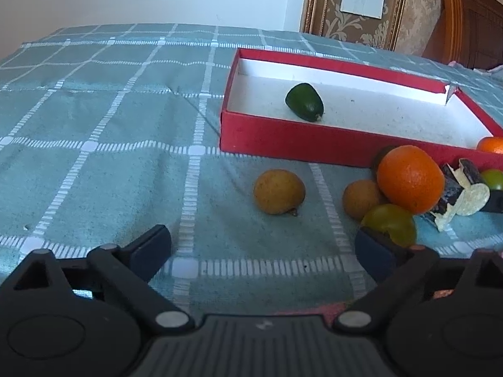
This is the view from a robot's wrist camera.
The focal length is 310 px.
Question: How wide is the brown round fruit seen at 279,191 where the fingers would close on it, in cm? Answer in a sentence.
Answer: In reality, the brown round fruit seen at 279,191 is 3.1 cm wide.

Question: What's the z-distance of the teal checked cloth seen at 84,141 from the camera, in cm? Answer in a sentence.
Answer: The camera sees the teal checked cloth seen at 84,141 at a depth of 22.2 cm.

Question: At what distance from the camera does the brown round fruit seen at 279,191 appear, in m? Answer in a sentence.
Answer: From the lens, the brown round fruit seen at 279,191 is about 0.176 m away.

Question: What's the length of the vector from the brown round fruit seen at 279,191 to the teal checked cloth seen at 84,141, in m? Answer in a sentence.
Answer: Taking depth into account, the brown round fruit seen at 279,191 and the teal checked cloth seen at 84,141 are 0.163 m apart.

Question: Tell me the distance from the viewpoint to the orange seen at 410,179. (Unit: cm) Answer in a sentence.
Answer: Seen from the camera, the orange seen at 410,179 lies at a depth of 15.7 cm.

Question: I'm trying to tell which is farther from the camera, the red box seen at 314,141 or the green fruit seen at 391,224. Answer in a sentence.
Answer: For the red box seen at 314,141 versus the green fruit seen at 391,224, the deeper object is the red box.

